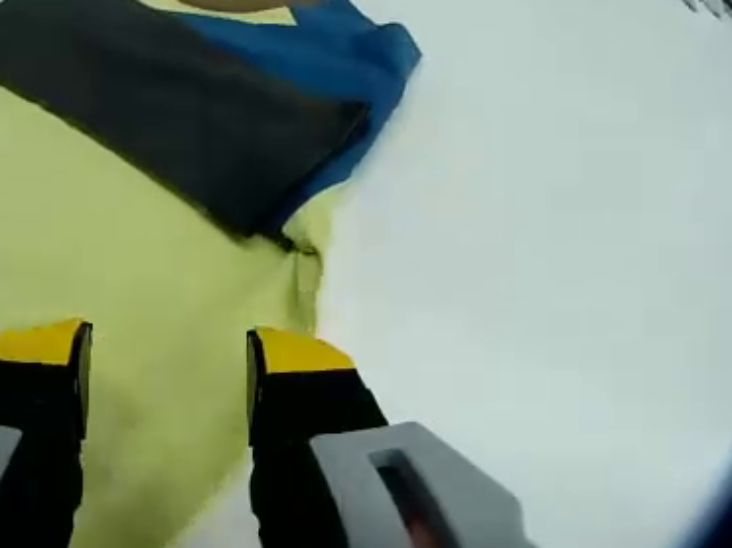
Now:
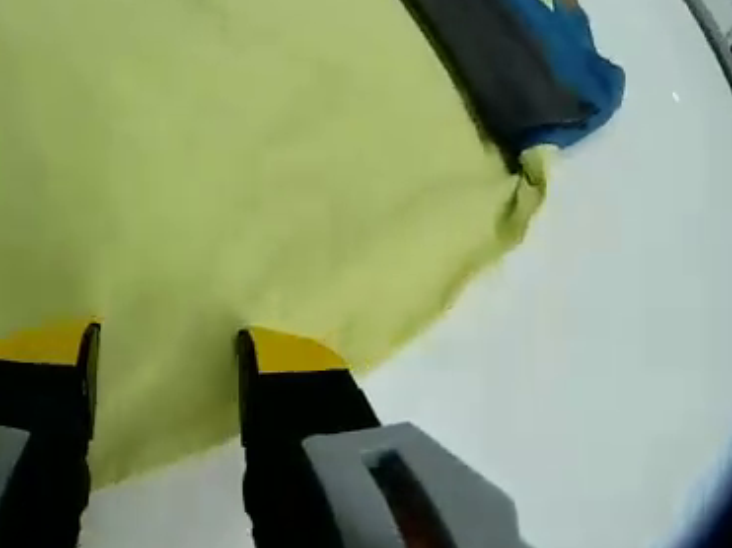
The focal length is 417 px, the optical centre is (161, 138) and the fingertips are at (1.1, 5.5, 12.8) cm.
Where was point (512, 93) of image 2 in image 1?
[241, 172]
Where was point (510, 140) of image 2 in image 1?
[259, 227]
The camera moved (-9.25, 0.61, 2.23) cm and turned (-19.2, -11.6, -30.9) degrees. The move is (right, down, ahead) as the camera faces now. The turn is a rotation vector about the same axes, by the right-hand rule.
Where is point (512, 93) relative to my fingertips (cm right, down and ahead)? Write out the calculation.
Match in image 1: (241, 172)
Lens distortion: too large to triangulate
Depth ≈ 14.6 cm
Right of the camera ≈ 16.7 cm
Down from the camera ≈ -2.1 cm
Offset = (right, down, depth) - fingertips = (16.7, -2.1, 14.6) - (1.1, 5.5, 12.8) = (15.6, -7.6, 1.8) cm
If I closed now, would that point be between the fingertips? no
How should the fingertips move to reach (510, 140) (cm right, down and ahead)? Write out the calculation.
Match in image 1: (259, 227)
Lens distortion: too large to triangulate
Depth ≈ 14.1 cm
Right of the camera ≈ 15.9 cm
Down from the camera ≈ 0.1 cm
Offset = (right, down, depth) - fingertips = (15.9, 0.1, 14.1) - (1.1, 5.5, 12.8) = (14.8, -5.4, 1.3) cm
If I closed now, would that point be between the fingertips? no
